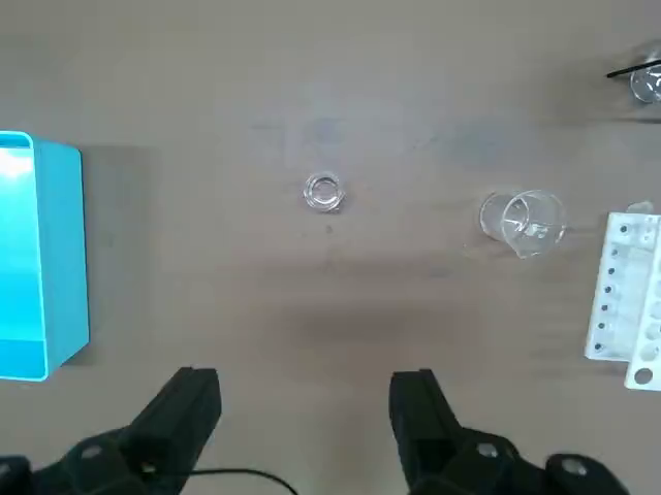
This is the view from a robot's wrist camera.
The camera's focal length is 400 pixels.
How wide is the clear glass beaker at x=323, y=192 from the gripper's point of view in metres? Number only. 0.058
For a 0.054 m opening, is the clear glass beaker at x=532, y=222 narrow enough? no
